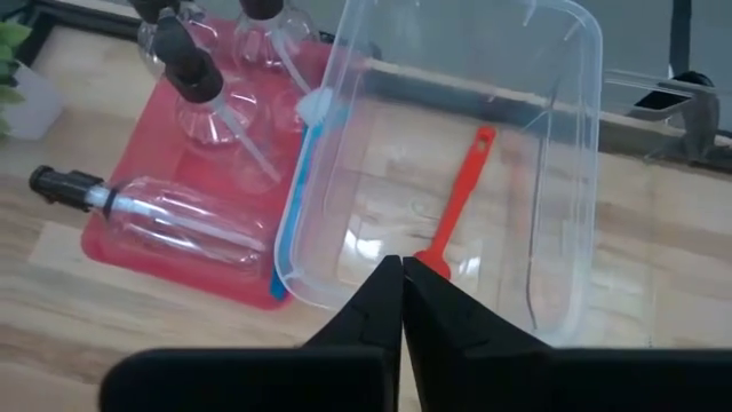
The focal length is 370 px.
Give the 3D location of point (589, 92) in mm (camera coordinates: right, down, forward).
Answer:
(166, -86, 276)

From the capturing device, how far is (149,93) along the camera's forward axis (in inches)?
17.16

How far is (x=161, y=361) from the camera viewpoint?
3.5 cm

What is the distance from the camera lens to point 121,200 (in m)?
0.326

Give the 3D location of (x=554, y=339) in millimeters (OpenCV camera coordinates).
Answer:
(116, 82, 229)

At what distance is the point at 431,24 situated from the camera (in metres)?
0.330

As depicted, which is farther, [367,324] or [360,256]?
[360,256]

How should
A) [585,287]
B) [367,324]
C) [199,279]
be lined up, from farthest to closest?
[199,279], [585,287], [367,324]

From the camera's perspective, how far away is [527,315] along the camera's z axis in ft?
1.210

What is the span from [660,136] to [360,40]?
333 mm

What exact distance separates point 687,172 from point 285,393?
0.504m

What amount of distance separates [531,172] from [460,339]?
15.06 inches

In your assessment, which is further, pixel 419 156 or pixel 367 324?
pixel 419 156

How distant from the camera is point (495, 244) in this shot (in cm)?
39.0

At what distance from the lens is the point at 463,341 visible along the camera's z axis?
6.0cm

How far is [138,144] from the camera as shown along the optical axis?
400 millimetres

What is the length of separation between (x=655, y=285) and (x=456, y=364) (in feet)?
1.387

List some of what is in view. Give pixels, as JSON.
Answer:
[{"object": "blue brush", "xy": [300, 172]}]
